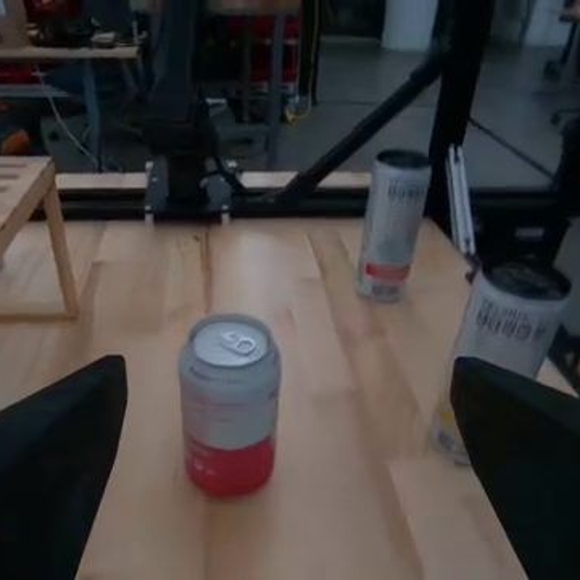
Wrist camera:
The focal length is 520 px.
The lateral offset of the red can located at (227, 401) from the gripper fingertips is 2.5 centimetres to the left.
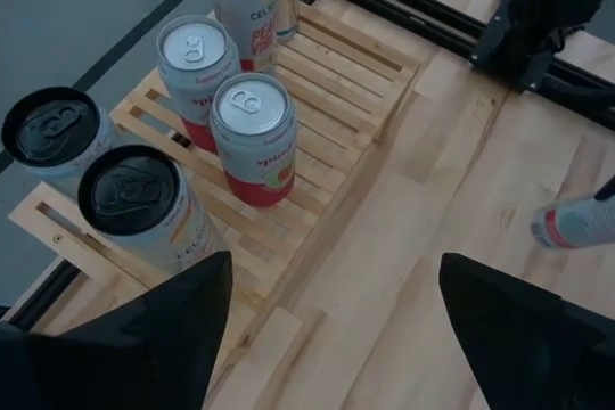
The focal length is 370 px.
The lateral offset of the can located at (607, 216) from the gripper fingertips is 28.6 centimetres to the right.
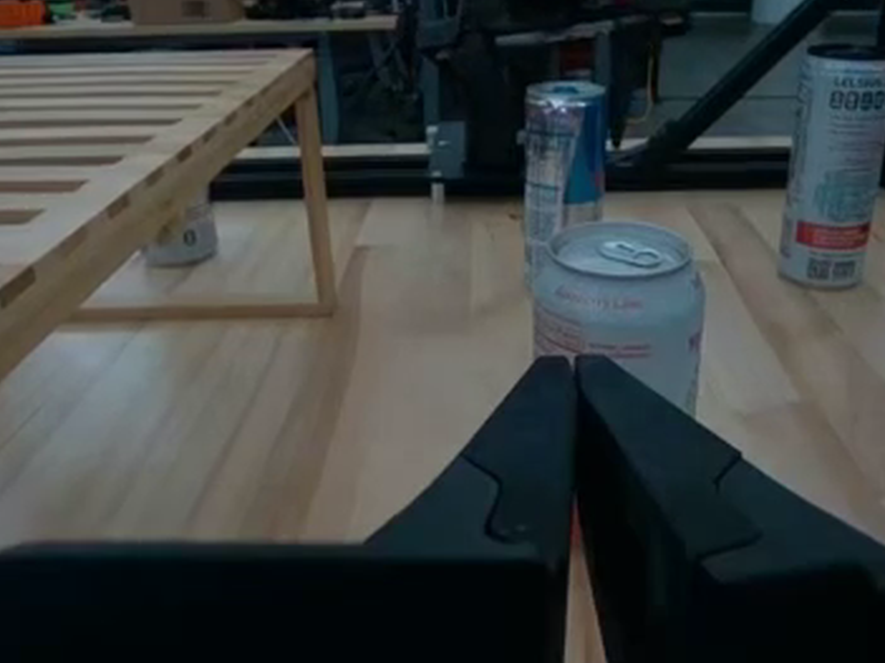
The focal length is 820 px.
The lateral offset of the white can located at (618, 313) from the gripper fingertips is 2.7 centimetres to the right.
